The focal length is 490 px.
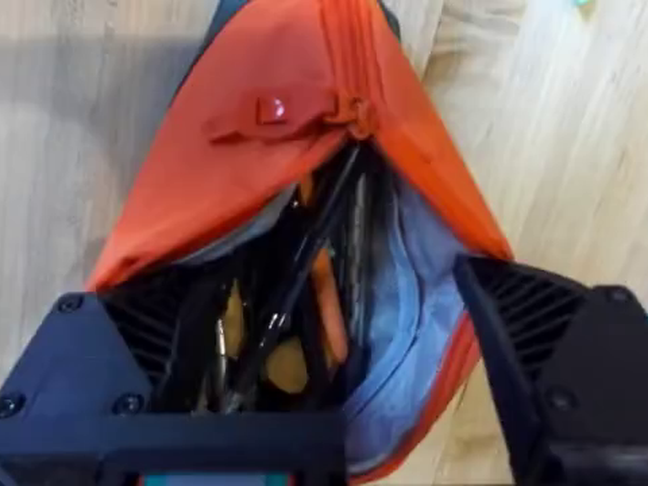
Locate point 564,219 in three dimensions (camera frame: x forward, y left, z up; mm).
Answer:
(301, -149, 15)

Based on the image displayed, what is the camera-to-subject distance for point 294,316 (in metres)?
0.23

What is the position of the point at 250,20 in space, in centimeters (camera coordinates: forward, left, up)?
(19.3, 2.9, 8.7)

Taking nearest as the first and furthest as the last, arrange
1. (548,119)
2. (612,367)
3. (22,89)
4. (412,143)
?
(612,367), (412,143), (22,89), (548,119)

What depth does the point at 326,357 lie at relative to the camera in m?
0.24

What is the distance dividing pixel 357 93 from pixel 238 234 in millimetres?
67

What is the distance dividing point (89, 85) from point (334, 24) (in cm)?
10.3

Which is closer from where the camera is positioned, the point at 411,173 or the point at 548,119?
the point at 411,173

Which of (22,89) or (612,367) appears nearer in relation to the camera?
(612,367)

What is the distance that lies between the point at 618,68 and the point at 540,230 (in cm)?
10.2

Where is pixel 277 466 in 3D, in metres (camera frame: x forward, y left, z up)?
(0.095, 0.009, -0.043)

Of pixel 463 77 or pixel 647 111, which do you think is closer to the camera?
pixel 463 77

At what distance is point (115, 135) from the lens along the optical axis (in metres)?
0.21

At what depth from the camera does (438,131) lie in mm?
182

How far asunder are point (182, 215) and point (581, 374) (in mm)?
138

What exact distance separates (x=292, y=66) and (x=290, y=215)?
2.52 inches

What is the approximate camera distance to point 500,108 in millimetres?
262

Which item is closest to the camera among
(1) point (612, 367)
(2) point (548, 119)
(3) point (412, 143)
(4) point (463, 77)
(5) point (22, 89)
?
(1) point (612, 367)

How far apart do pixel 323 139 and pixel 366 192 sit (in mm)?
45

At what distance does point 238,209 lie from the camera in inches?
7.08

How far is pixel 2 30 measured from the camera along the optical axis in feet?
0.62

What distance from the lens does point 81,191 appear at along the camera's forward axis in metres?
0.21

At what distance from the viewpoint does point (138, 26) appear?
0.20 m
